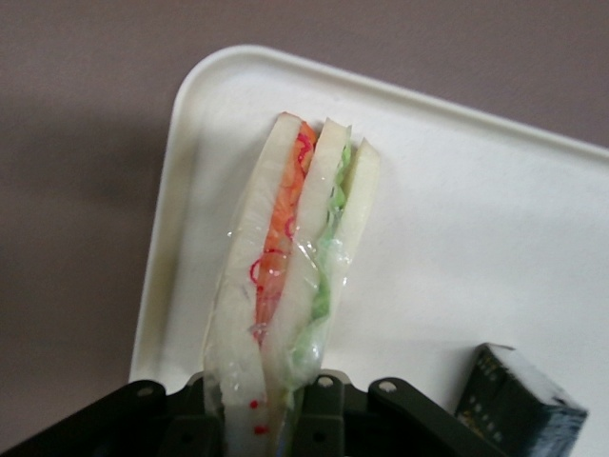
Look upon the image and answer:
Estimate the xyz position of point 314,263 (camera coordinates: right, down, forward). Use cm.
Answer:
(0.2, 1.0, 12.4)

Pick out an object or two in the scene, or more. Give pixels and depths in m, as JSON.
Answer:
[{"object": "small black box", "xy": [519, 405], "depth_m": 0.180}, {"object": "sandwich", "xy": [296, 258], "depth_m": 0.123}]

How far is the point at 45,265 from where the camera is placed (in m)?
0.188

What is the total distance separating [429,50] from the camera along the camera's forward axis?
0.588ft

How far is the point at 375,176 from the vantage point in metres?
0.173

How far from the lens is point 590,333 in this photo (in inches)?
8.76

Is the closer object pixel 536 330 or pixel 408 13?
pixel 408 13

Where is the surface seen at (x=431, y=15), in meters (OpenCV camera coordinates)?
(0.060, -0.104, 0.176)

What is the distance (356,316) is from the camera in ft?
0.679

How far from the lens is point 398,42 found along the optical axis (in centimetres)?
17.7

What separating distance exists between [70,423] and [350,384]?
0.242 ft

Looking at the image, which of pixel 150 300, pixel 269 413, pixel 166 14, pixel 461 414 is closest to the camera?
pixel 269 413

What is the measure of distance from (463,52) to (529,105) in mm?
45

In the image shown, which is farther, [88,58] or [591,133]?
[591,133]

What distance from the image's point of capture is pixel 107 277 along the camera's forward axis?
0.192 meters

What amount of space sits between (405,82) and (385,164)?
0.134 feet

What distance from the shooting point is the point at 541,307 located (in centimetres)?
21.5

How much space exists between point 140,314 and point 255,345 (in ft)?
0.354
